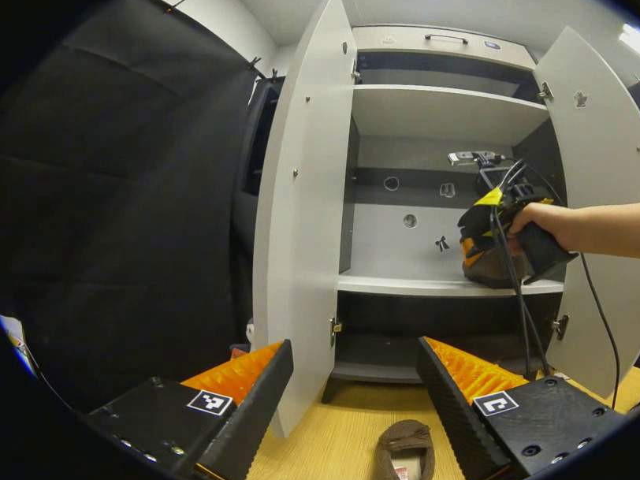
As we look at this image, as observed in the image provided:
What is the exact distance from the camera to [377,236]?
66.4 centimetres

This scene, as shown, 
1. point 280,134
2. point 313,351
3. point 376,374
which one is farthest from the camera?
point 376,374

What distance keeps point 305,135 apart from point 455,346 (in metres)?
0.515

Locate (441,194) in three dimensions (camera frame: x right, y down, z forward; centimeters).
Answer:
(32.4, -14.0, 61.0)

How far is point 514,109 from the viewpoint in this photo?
34.4cm

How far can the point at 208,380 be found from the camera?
9.4cm

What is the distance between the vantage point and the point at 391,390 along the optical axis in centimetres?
42.8

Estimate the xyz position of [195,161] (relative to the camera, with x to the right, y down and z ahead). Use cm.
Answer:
(-43.6, -29.2, 74.5)

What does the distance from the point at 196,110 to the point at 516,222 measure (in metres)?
0.957

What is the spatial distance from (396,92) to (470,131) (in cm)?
25.6

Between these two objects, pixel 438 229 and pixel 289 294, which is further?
pixel 438 229

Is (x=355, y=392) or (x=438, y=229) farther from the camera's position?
(x=438, y=229)

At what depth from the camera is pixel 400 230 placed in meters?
0.646

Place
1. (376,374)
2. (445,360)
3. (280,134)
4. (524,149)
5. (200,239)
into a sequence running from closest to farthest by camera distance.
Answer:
(445,360) → (280,134) → (376,374) → (524,149) → (200,239)

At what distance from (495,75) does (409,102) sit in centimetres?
28.6

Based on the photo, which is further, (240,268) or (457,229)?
(240,268)

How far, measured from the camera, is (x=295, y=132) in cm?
20.5

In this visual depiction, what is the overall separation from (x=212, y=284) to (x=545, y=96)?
114.7 cm

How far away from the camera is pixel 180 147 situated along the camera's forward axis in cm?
68.3

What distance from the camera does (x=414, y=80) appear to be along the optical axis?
52.1 cm

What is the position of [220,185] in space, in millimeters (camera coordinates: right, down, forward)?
(-375, -221, 864)

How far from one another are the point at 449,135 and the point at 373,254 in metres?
0.435

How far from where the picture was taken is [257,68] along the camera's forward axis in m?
0.929
